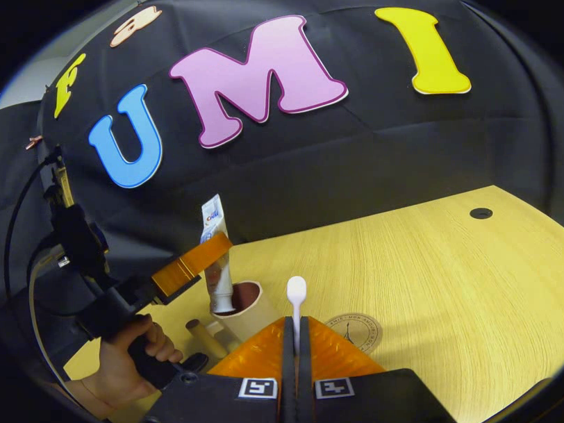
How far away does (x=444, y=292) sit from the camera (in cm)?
21.4

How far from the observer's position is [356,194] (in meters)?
0.51

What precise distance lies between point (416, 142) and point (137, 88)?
744 millimetres

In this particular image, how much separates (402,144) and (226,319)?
49.9 cm

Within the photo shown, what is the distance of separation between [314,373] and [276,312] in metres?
0.18

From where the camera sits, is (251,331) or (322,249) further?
(322,249)

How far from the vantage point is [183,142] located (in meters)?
0.51

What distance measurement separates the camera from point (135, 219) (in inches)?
25.41

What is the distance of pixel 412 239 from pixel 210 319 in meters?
0.40

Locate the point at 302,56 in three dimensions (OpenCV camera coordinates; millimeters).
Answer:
(42, -381, 370)

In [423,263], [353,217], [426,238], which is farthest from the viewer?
[353,217]

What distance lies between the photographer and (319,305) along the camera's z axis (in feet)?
0.98

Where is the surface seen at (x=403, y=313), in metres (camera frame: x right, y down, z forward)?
(0.152, 0.142, 0.220)

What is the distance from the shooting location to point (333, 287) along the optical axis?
32.9 centimetres

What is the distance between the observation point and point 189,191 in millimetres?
577

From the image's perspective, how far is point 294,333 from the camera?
0.11 m

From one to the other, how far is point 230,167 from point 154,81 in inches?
14.41

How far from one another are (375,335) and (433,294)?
0.327ft

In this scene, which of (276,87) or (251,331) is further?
(276,87)

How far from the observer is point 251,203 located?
573 millimetres

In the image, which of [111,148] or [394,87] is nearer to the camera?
[394,87]

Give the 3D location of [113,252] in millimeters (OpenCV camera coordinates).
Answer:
(-727, 187, 745)

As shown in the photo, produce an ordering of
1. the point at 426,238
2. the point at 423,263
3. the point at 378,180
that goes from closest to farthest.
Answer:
the point at 423,263 → the point at 426,238 → the point at 378,180
